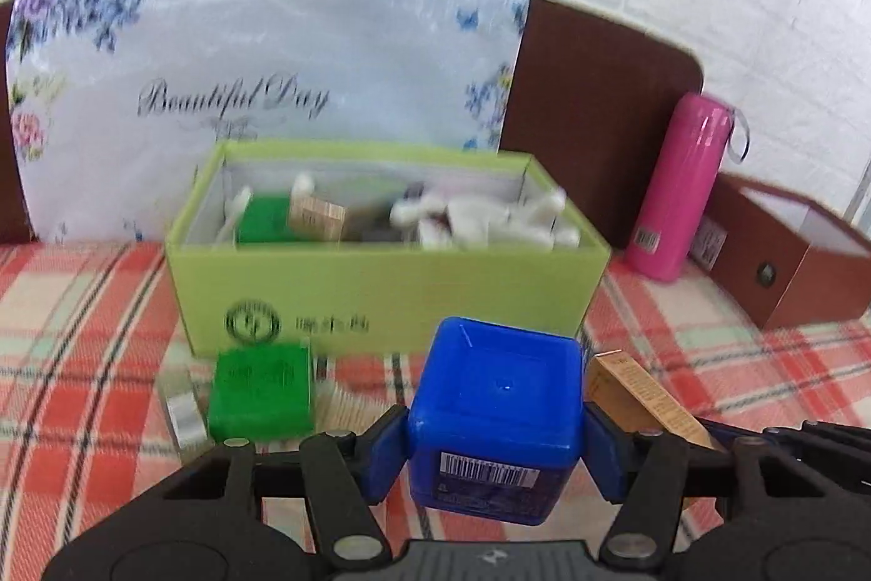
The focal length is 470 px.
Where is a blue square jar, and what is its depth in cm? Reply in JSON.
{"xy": [500, 407], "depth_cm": 13.0}
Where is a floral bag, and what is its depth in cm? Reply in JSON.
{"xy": [264, 88], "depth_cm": 31.5}
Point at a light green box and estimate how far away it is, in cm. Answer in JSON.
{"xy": [387, 287], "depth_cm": 26.8}
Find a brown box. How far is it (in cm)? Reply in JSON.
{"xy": [795, 256], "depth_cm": 38.8}
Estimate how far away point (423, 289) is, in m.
0.277
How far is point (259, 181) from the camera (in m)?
0.346
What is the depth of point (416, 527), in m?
0.217
